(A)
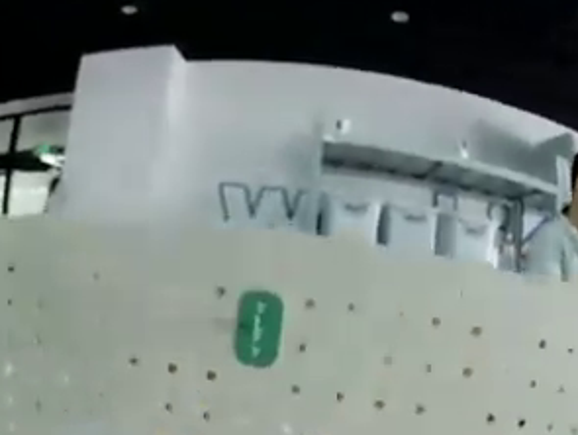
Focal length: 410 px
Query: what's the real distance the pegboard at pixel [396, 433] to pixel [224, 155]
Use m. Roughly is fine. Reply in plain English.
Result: A string stretched from the pegboard at pixel [396, 433] to pixel [224, 155] would measure 2.7 metres.
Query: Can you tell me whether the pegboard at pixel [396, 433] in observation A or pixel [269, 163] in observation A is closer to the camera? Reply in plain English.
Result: Of the pegboard at pixel [396, 433] in observation A and pixel [269, 163] in observation A, the shallower in depth is the pegboard at pixel [396, 433] in observation A.
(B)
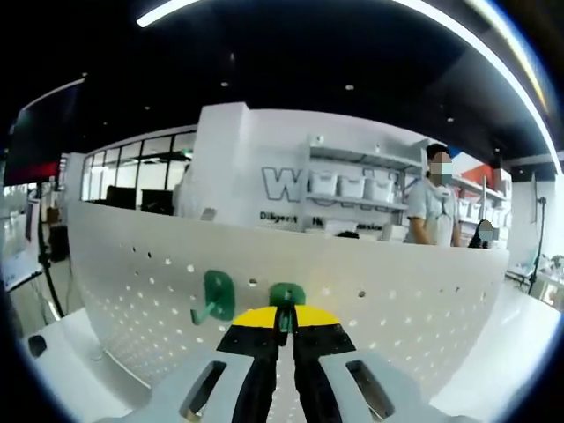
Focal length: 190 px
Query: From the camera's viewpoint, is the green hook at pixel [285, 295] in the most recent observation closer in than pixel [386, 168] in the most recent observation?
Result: yes
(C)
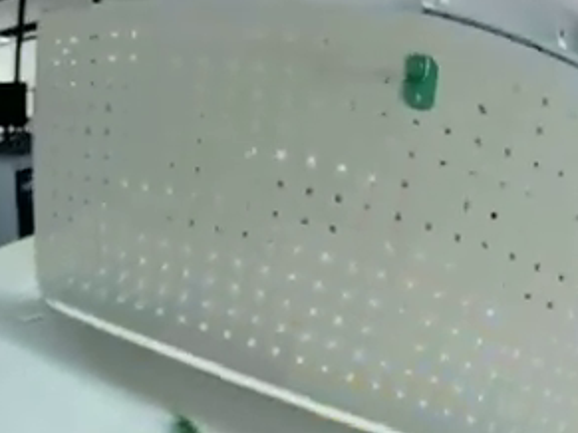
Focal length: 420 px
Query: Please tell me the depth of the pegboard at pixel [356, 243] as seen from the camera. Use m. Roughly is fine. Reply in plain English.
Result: In camera coordinates, the pegboard at pixel [356, 243] has a depth of 0.4 metres.
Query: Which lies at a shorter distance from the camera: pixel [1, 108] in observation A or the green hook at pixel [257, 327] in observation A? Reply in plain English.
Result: The nearer to the camera, of pixel [1, 108] in observation A and the green hook at pixel [257, 327] in observation A, is the green hook at pixel [257, 327] in observation A.
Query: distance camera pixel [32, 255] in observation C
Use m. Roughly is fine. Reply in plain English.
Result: The image puts pixel [32, 255] in observation C at a depth of 0.6 metres.
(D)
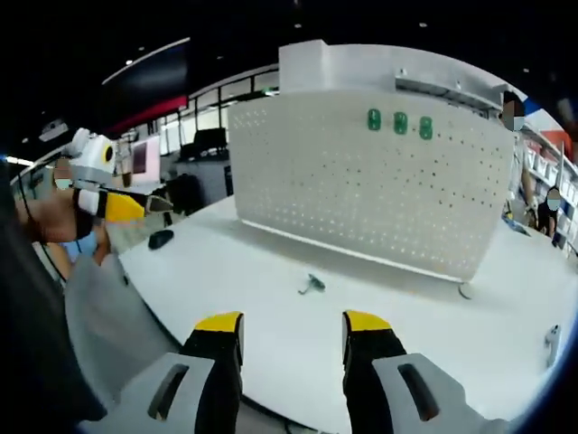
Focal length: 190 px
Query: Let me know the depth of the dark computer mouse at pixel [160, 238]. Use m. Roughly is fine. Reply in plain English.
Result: The image puts the dark computer mouse at pixel [160, 238] at a depth of 0.5 metres.
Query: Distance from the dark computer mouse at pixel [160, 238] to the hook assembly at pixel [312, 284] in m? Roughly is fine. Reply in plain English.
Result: distance from the hook assembly at pixel [312, 284] to the dark computer mouse at pixel [160, 238] is roughly 0.5 metres
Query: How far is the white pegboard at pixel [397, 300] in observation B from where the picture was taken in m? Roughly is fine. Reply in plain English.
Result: The camera sees the white pegboard at pixel [397, 300] in observation B at a depth of 0.1 metres.
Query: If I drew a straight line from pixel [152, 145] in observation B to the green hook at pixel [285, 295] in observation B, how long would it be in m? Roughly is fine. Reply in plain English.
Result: The distance of pixel [152, 145] in observation B from the green hook at pixel [285, 295] in observation B is about 4.6 metres.
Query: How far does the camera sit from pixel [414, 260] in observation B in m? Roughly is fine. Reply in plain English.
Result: The distance between the lens and pixel [414, 260] in observation B is 0.1 metres.
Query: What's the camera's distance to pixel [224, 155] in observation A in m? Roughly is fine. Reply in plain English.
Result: Pixel [224, 155] in observation A is at a depth of 2.8 metres.
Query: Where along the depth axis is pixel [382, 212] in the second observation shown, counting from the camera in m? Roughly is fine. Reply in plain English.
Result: In camera coordinates, pixel [382, 212] in the second observation shown has a depth of 2.5 metres.
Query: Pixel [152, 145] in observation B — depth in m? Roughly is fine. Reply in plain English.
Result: Pixel [152, 145] in observation B lies at roughly 3.2 metres from the camera.
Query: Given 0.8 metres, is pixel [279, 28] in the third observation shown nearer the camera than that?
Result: yes
